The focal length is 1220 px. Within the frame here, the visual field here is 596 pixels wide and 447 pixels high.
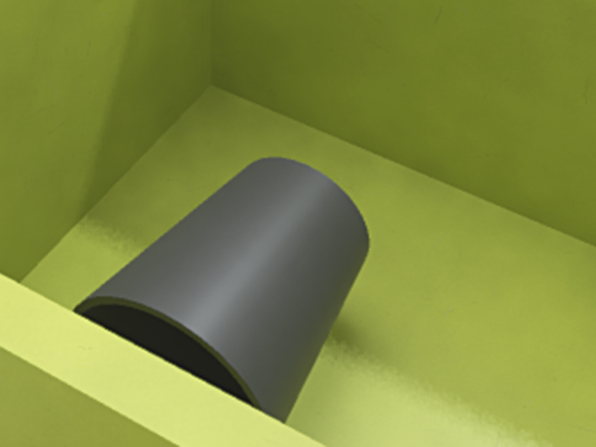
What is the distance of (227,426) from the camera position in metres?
0.220

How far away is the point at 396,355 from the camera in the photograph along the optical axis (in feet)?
1.445

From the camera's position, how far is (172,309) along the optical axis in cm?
35.3

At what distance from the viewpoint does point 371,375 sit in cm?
43.4

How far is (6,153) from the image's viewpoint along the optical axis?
1.337ft

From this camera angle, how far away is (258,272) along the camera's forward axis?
37.3cm

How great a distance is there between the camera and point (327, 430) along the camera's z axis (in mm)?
418

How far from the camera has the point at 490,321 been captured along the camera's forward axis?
1.487 ft
